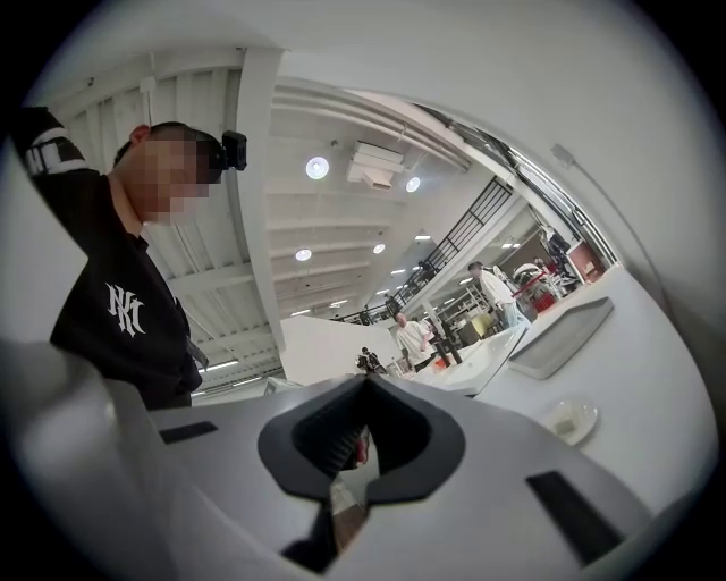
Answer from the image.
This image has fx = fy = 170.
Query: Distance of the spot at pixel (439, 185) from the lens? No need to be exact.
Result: Approx. 551 centimeters.
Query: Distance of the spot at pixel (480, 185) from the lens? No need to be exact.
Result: Approx. 457 centimeters.
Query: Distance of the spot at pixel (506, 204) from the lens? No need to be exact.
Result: Approx. 401 centimeters.
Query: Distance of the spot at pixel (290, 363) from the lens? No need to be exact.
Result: Approx. 411 centimeters.
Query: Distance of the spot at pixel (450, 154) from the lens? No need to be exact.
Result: Approx. 415 centimeters.
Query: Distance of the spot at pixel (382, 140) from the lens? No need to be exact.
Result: Approx. 371 centimeters.
